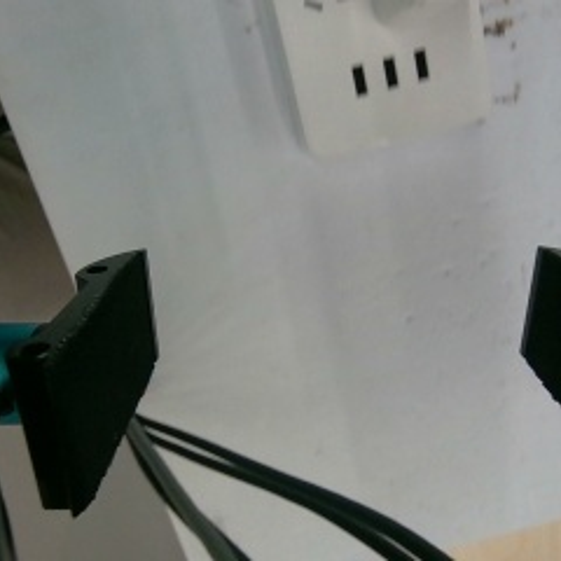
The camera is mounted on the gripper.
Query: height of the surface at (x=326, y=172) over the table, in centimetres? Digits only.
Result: 0.0
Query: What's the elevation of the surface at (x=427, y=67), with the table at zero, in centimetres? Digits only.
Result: 2.8
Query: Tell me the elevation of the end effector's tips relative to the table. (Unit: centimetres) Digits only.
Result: 15.7
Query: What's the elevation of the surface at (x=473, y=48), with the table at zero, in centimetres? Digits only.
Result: 2.8
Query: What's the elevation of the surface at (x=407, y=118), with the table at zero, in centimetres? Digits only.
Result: 2.8
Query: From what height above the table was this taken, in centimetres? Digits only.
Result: 26.1
